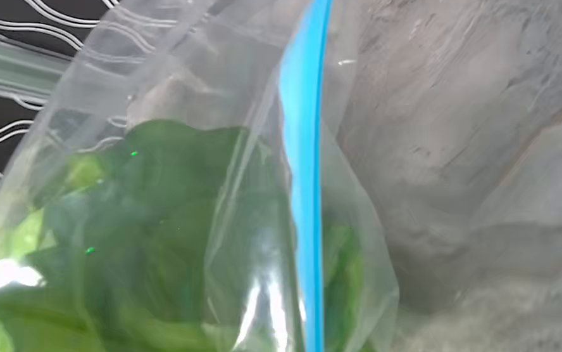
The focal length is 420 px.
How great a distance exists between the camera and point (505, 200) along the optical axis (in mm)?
133

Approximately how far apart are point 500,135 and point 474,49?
3.2 cm

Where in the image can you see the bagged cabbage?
(114, 323)

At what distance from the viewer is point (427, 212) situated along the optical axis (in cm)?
15.5

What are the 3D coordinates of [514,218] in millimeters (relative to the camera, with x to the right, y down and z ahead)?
(75, 13, 130)

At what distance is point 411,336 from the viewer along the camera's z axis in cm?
15.4

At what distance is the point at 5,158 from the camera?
367mm

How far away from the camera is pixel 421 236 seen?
0.156 metres

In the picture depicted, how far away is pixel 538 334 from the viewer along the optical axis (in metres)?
0.120

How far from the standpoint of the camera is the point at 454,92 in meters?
0.152

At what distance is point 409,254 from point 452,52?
7.3 centimetres

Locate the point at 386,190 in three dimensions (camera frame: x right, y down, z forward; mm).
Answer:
(44, 5, 171)

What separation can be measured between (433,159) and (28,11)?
345 mm

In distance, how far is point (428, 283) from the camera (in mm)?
151

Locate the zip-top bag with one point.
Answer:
[149,136]
